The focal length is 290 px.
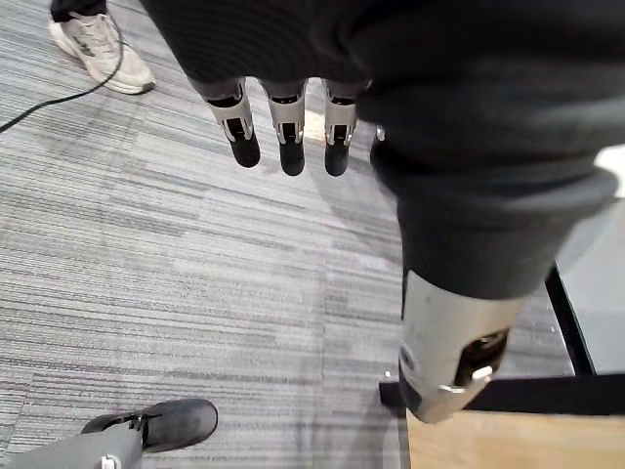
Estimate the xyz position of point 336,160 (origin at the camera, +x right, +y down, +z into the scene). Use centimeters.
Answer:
(1.0, -5.1, 18.1)

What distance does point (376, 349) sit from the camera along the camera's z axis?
70.9 cm

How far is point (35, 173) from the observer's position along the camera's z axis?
2.019 feet

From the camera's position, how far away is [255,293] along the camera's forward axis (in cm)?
66.7

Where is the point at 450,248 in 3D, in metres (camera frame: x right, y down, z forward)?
(0.031, 0.001, 0.070)

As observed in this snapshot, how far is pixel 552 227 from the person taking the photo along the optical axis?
0.060 m

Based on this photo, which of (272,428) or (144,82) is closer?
(272,428)

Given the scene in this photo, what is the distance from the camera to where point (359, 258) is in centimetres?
81.2

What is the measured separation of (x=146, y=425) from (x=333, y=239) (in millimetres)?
549

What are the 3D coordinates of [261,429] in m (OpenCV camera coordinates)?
(-0.112, 0.350, 0.558)

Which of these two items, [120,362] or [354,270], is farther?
[354,270]

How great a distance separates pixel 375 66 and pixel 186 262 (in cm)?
66.6

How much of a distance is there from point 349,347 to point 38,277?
0.625 m

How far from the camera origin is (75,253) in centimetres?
57.8

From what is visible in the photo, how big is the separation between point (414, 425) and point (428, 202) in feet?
2.119

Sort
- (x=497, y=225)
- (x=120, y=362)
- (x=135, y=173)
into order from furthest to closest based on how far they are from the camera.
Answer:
(x=135, y=173), (x=120, y=362), (x=497, y=225)

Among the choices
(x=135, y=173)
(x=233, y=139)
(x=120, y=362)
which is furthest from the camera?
(x=135, y=173)

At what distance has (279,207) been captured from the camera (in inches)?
31.29

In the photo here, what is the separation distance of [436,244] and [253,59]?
0.067 m

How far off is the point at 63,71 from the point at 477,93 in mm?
1041

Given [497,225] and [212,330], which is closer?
[497,225]

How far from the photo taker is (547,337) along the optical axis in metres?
0.994

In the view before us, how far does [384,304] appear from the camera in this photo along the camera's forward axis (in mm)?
774
